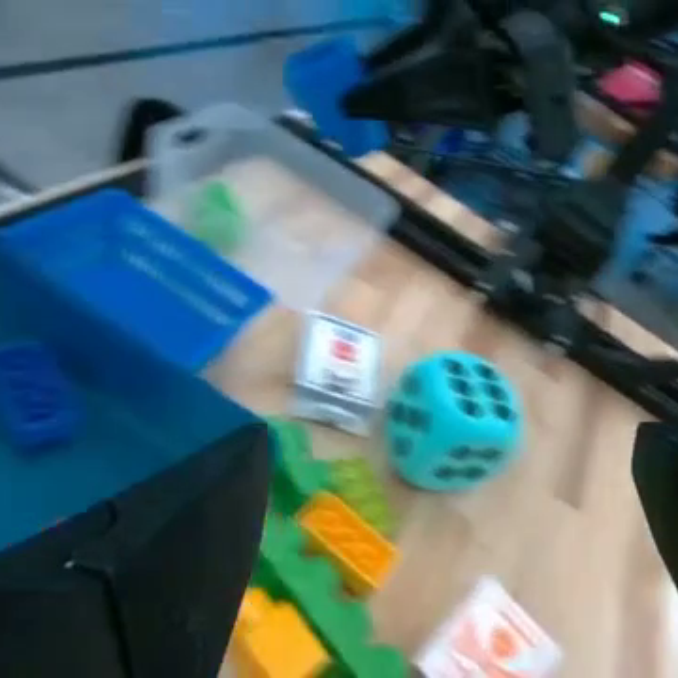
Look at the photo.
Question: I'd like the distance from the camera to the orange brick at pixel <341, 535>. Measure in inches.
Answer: 15.3

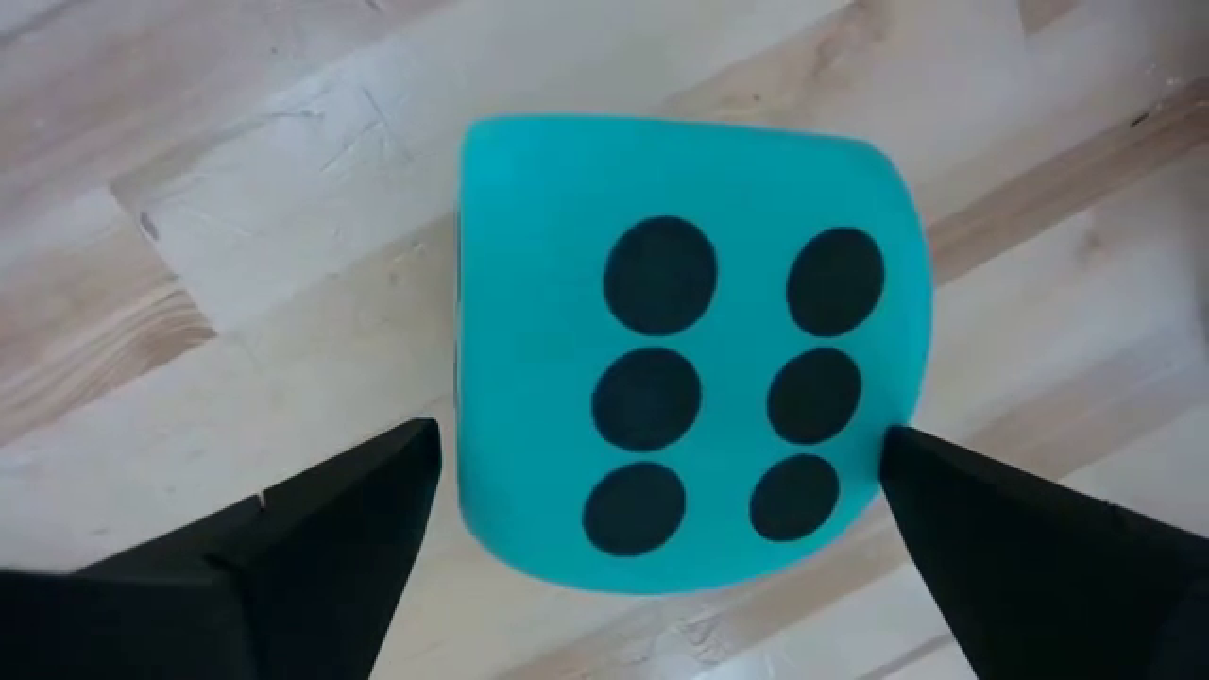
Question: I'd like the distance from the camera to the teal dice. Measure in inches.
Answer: 3.6

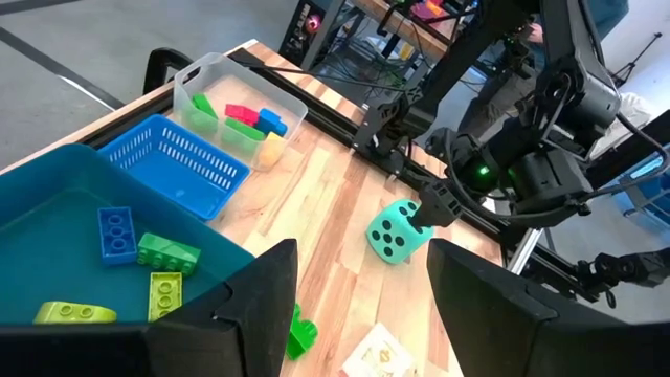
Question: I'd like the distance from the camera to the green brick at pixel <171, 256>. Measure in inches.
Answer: 14.8

